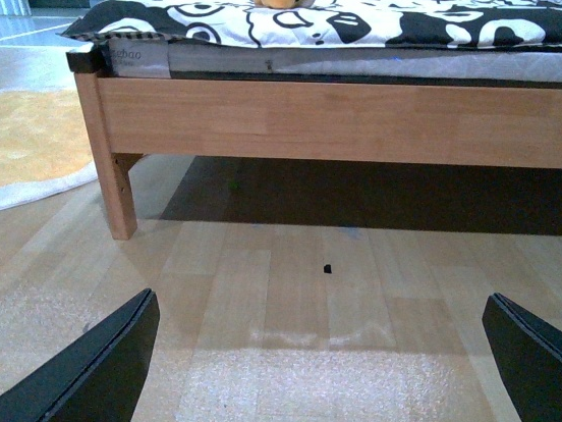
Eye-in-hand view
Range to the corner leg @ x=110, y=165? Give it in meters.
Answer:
It's 0.858 meters away.
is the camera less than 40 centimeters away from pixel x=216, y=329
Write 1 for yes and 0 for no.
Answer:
0
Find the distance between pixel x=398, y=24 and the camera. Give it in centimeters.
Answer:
Depth: 75.5 centimeters.
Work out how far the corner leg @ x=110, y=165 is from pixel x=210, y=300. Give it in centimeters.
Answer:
Somewhere around 35.2 centimeters.
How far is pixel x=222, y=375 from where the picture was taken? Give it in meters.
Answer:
I'd say 0.664 meters.
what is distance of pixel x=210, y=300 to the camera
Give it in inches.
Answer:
Roughly 32.4 inches.
